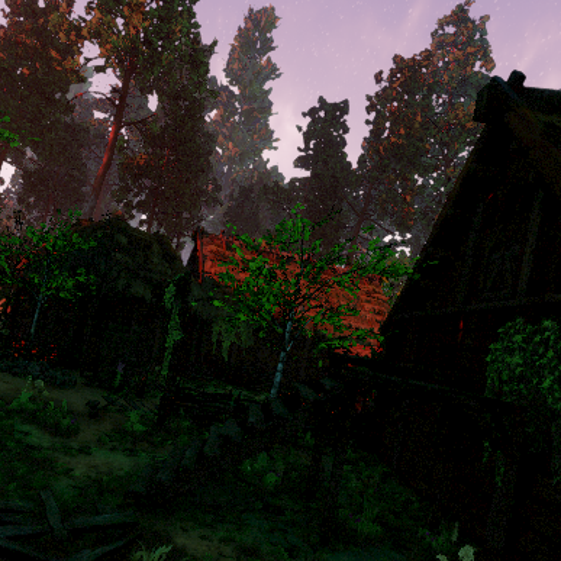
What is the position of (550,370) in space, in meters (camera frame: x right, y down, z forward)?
(3.47, 1.22, 6.53)

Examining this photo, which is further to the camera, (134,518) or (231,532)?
(231,532)

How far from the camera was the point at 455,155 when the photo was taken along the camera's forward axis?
79.0 meters

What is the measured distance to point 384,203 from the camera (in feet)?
230

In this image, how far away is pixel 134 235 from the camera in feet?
64.5

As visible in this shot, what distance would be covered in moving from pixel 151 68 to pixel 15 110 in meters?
18.6

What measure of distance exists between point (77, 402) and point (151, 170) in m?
46.4

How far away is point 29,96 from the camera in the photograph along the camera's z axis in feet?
180

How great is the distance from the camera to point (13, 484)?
5170mm

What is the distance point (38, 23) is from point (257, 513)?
67895 millimetres

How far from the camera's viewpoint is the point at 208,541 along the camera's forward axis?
507cm

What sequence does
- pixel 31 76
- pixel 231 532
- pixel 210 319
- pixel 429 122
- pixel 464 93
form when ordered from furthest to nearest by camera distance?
pixel 464 93
pixel 429 122
pixel 31 76
pixel 210 319
pixel 231 532

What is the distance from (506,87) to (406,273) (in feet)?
12.0

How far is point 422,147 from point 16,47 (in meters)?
52.8

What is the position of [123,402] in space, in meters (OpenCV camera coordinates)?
(-4.43, 3.46, 12.38)

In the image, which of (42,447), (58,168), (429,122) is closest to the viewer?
(42,447)

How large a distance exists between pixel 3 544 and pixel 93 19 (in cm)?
5892

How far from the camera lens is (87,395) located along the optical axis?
1232 cm

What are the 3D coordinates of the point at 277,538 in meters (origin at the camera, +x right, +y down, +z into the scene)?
(-0.05, 3.26, 5.62)

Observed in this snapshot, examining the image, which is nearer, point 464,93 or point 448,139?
point 448,139

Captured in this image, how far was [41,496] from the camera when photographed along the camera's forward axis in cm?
498

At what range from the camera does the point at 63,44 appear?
192ft

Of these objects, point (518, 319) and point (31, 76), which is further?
point (31, 76)
